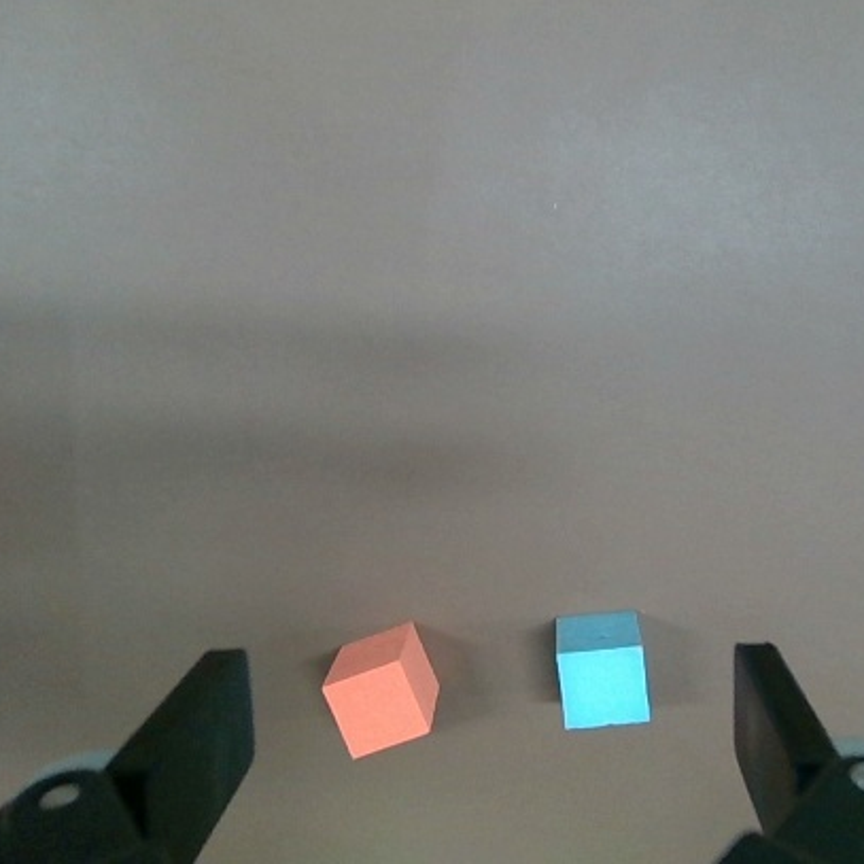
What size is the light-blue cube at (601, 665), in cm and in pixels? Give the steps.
Actual size: about 7.8 cm
Endpoints: (596, 613), (607, 725)
Apparent size = sqrt((607 - 596)^2 + (725 - 613)^2) = 113 px
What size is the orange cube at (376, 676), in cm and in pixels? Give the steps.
Actual size: about 8.0 cm
Endpoints: (362, 639), (401, 742)
Apparent size = sqrt((401 - 362)^2 + (742 - 639)^2) = 110 px
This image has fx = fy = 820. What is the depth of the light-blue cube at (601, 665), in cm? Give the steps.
Distance from the camera = focal length * actual size / apparent size = 820 * 7.8 / 113 = 56.6 cm
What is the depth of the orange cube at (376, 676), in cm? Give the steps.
Distance from the camera = focal length * actual size / apparent size = 820 * 8.0 / 110 = 59.6 cm
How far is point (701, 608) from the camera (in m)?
0.63
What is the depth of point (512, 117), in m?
0.58
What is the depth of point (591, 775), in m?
0.65
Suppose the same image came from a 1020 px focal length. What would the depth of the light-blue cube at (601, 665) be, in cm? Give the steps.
Distance from the camera = focal length * actual size / apparent size = 1020 * 7.8 / 113 = 70.4 cm
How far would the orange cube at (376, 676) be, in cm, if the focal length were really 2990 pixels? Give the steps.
Distance from the camera = focal length * actual size / apparent size = 2990 * 8.0 / 110 = 217.5 cm
